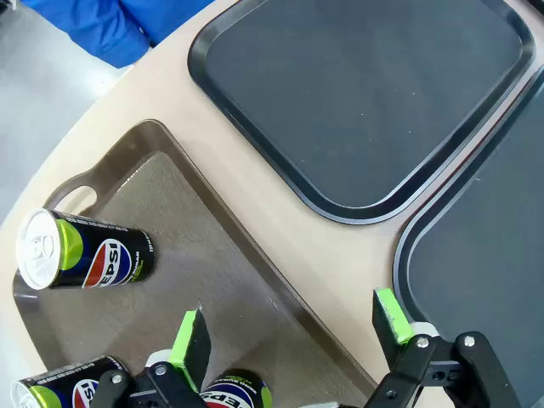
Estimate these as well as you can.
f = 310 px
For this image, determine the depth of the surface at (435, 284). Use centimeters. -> 21.7 cm.
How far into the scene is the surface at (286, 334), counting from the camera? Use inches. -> 9.1 in.
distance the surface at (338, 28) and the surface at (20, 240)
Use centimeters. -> 31.9 cm.
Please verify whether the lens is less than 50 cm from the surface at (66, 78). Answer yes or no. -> No.
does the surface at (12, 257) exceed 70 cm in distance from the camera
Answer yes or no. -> No.
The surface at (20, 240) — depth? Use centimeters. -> 15.3 cm.
